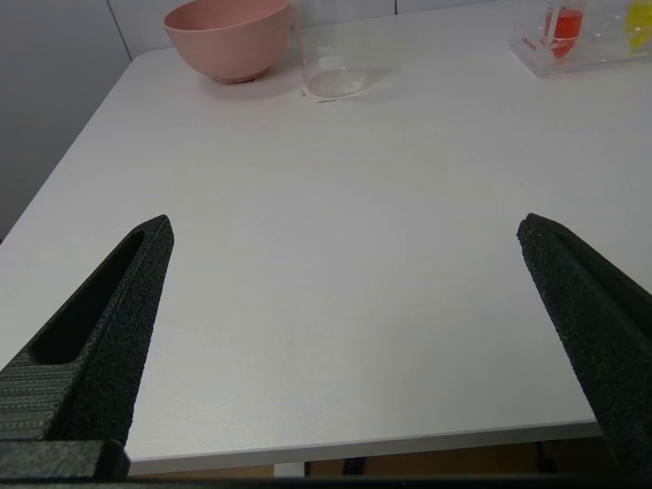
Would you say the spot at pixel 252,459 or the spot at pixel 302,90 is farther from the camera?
The spot at pixel 302,90.
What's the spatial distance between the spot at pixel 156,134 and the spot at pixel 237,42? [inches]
5.0 inches.
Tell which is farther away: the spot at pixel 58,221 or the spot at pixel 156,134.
The spot at pixel 156,134.
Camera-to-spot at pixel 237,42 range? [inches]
17.9 inches.
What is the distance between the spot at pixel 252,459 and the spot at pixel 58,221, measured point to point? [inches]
10.8 inches.
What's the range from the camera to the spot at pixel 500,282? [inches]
10.6 inches.
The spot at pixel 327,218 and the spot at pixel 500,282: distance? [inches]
5.0 inches.
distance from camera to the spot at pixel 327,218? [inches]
12.9 inches.
